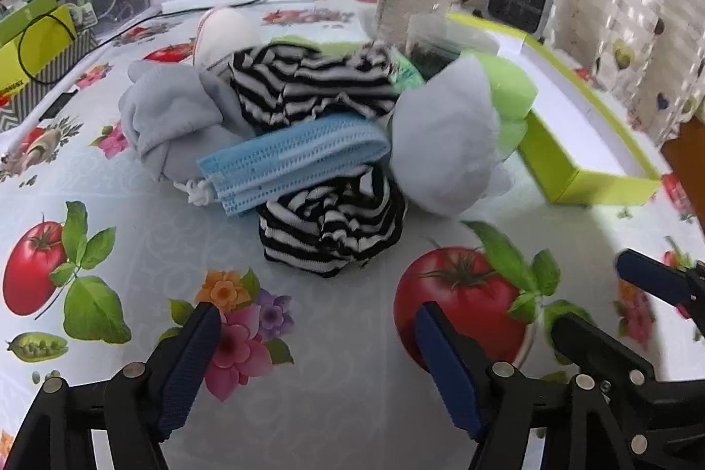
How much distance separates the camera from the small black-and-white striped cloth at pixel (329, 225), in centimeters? around 12.3cm
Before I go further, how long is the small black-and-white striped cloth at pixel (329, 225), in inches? around 2.6in
